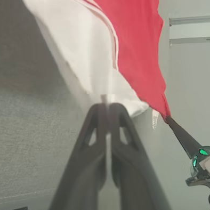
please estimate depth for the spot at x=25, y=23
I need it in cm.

19.3

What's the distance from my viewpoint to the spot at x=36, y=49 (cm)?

20.9

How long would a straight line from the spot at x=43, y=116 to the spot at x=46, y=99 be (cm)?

1.6

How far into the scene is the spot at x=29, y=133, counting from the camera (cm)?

22.1

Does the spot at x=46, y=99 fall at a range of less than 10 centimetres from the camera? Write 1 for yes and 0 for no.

0

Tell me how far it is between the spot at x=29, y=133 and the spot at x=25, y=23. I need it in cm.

8.9

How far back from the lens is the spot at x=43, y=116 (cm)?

23.5

